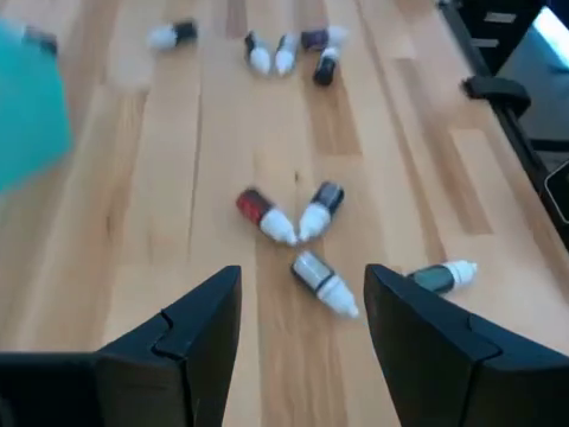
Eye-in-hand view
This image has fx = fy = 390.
[request] How far is the spot at 550,68 from me, looking through this camera?
[reply] 214.5 cm
[request] What is the depth value of the spot at 140,208?
[reply] 26.1 cm
[request] What's the camera depth reading for the spot at 538,65?
[reply] 214.6 cm
[request] Say how far the spot at 32,348 is from the spot at 140,208.
[reply] 10.4 cm
